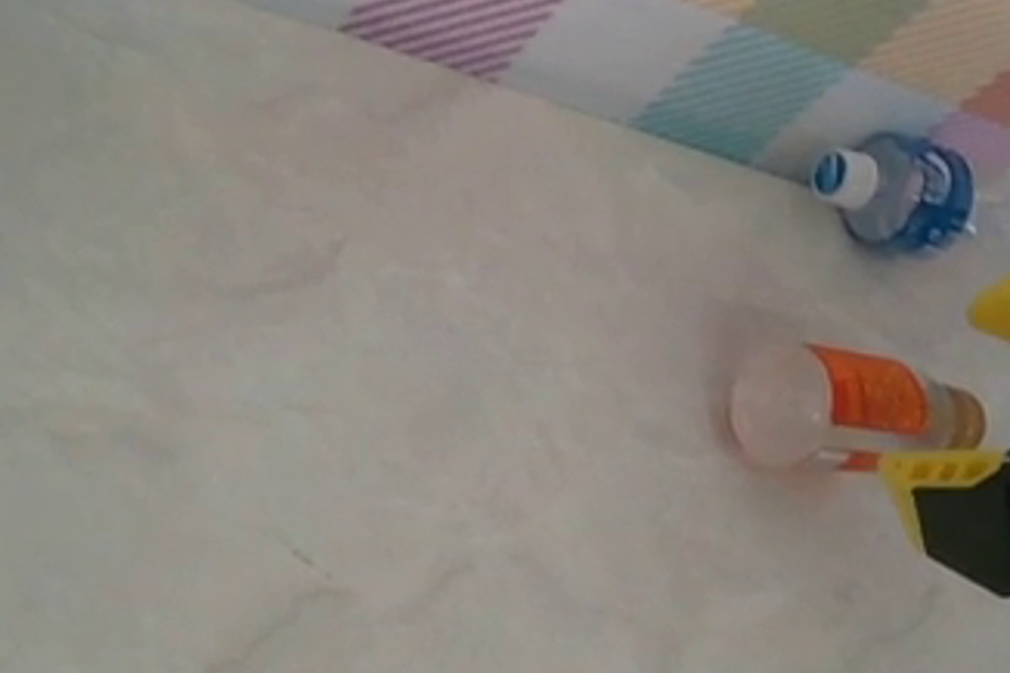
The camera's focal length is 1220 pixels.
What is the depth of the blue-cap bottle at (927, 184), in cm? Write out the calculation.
Real span ≈ 6.7 cm
Edge pixels: (927, 138), (927, 252)
Span in pixels = 252 − 138 = 114 px
Depth = focal length × real span / span in pixels = 1220 × 6.7 / 114 = 71.7 cm
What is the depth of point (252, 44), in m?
0.525
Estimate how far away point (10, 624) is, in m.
0.364
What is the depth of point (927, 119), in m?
0.706
